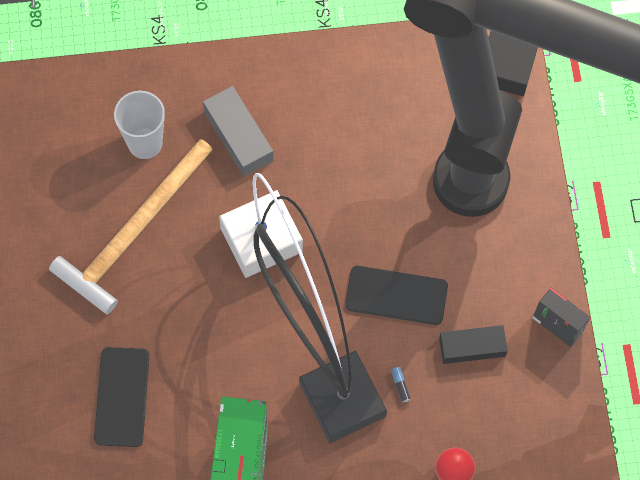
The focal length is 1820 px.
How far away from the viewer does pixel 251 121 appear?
8.975 feet

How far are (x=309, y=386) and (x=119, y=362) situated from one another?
0.921 feet

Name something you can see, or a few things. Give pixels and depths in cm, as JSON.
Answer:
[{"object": "block", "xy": [238, 131], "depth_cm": 273.0}]

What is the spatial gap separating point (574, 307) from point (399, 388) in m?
0.277

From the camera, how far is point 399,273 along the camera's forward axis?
8.833 feet

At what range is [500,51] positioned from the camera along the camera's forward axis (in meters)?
2.777

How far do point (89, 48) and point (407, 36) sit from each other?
1.028 metres

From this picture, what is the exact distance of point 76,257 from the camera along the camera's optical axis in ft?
8.865

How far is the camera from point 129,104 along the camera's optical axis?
8.831ft

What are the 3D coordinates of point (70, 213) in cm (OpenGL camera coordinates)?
(-37.4, 4.0, -272.5)

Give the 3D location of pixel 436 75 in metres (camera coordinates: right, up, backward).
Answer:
(0.180, 0.254, -2.810)

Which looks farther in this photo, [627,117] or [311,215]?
[627,117]

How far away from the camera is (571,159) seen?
11.804ft

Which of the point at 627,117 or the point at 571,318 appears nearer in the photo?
the point at 571,318

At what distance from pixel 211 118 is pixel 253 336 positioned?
1.124ft

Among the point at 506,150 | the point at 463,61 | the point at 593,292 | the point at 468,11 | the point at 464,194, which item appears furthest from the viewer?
the point at 593,292

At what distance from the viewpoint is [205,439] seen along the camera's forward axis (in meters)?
2.612

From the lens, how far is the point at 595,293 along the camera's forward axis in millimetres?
3505
